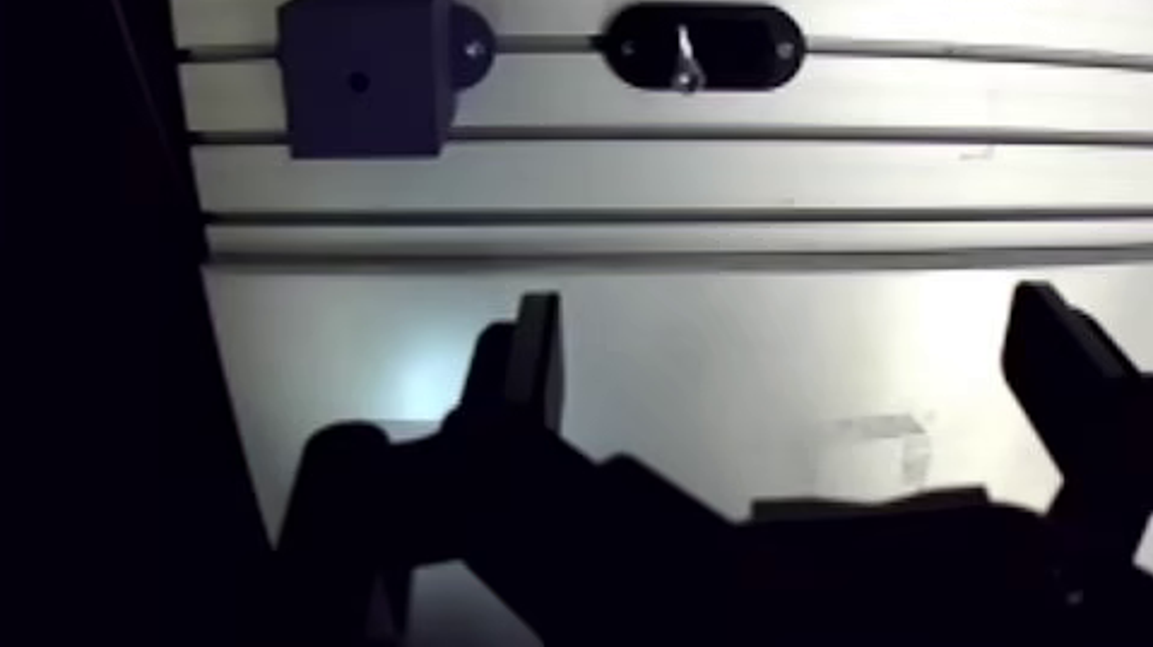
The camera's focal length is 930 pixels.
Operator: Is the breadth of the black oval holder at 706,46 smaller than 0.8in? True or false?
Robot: False
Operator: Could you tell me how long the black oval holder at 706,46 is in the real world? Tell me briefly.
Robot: Somewhere around 4.3in.
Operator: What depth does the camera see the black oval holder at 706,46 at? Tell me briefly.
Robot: Depth: 18.6in.
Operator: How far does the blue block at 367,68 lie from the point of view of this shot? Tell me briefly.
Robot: Somewhere near 16.3in.
